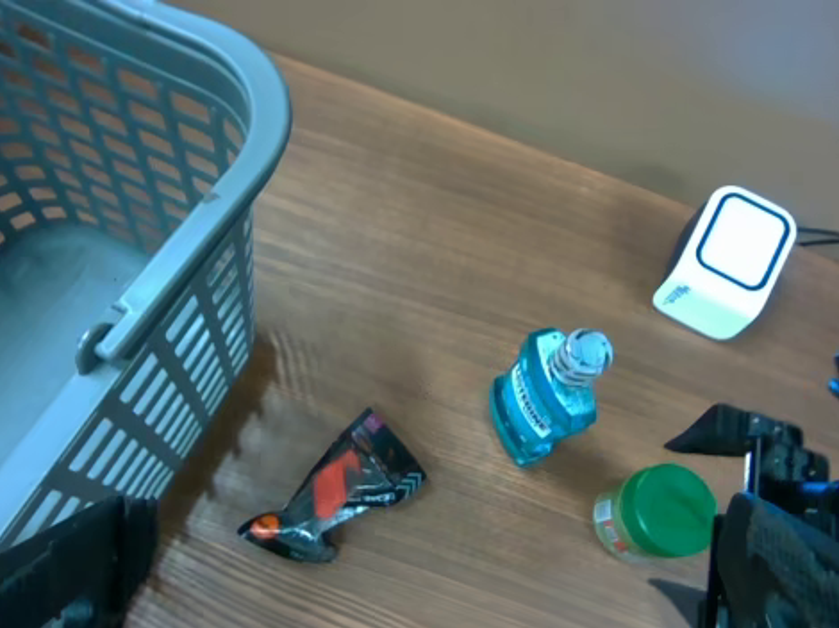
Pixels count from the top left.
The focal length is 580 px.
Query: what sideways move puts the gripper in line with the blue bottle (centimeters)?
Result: 7.9 to the right
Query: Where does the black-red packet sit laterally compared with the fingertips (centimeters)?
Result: 5.3 to the left
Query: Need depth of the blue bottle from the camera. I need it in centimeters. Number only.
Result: 40.7
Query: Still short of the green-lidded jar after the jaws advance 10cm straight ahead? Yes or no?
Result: Yes
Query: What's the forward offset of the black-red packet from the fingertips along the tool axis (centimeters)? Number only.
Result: 29.2
